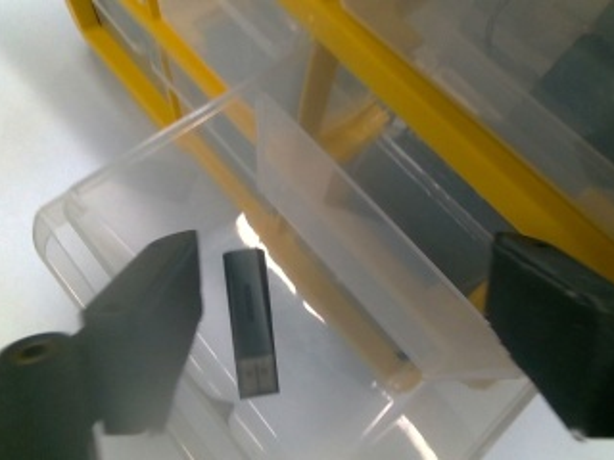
[request] I wonder if the surface at [449, 29] is further away from the camera than the surface at [240, 368]. Return a boolean.
[reply] false
[request] Say the depth of the small grey stick at [250, 324]. I need it in centimeters. Leave out the unit.
[reply] 17.2
[request] Roughly how far is the small grey stick at [250, 324] from the surface at [68, 33] in the actual scene in centimeters? Leave out the unit.
[reply] 35.1
[request] The surface at [259, 344] vs the surface at [83, 150]: is the first one farther from the camera? Return a boolean.
[reply] false
[request] How far from the camera would you say the surface at [68, 33] is in centimeters? Leave out the unit.
[reply] 37.1
[request] I need the actual distance from the surface at [233, 27] to the surface at [259, 123], not the on-screen one. I need it in centimeters. Leave out the unit.
[reply] 6.9
[request] Which is the more distant of the surface at [259, 123] and the surface at [233, 27]?
[reply] surface at [233, 27]
